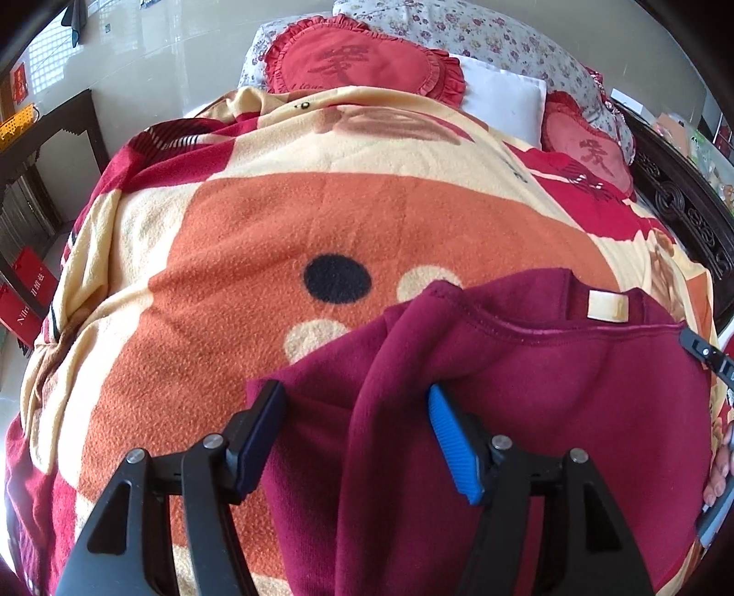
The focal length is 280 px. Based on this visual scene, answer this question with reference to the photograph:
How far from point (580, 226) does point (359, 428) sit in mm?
261

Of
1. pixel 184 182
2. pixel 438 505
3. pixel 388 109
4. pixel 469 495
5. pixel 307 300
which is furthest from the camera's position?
pixel 388 109

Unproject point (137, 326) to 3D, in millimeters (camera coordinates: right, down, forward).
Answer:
(-129, 7, 132)

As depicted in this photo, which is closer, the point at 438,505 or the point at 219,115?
the point at 438,505

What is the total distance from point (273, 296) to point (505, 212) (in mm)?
163

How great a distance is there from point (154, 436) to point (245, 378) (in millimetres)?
59

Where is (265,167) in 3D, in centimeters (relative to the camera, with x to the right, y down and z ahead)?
(-6.9, -11.4, 19.0)

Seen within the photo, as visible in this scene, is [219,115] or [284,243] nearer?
[284,243]

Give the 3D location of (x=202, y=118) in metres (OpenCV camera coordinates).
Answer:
(-0.191, -0.245, 0.249)

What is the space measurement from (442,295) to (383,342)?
0.034 m

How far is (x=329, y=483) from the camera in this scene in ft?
0.326

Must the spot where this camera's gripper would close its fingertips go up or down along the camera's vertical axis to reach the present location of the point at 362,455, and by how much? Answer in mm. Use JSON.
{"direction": "down", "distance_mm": 21}

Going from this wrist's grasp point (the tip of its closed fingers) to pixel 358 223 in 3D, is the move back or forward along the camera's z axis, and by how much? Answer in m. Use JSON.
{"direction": "forward", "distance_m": 0.024}

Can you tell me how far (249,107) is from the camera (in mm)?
270

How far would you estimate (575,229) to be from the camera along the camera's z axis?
179 mm

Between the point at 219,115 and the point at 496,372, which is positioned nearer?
the point at 496,372

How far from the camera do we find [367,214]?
0.519 feet

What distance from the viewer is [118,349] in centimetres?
12.3

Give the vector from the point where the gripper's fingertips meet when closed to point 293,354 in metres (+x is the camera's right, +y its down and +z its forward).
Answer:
(-0.030, -0.014, 0.007)

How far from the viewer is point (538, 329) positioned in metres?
0.121

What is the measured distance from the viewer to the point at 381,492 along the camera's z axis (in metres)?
0.096

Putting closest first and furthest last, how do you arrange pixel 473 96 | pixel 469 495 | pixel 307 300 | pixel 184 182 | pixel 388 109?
pixel 469 495, pixel 307 300, pixel 184 182, pixel 388 109, pixel 473 96

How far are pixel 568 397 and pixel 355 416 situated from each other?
4.36 inches

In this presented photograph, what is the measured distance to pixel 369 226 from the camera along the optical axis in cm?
15.4

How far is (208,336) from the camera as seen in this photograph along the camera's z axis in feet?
0.438

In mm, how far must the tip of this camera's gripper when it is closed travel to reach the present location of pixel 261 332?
55

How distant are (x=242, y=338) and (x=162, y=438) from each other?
68 millimetres
